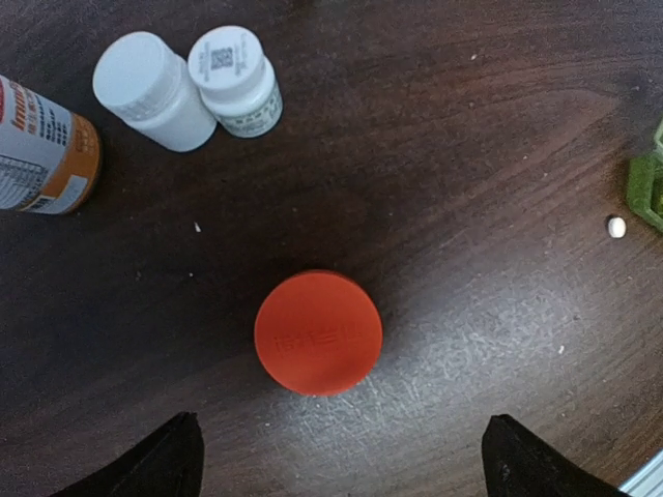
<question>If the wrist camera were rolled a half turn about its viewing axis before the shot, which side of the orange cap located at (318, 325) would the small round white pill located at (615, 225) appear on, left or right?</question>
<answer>left</answer>
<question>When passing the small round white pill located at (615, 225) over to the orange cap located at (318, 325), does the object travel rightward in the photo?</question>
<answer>no</answer>
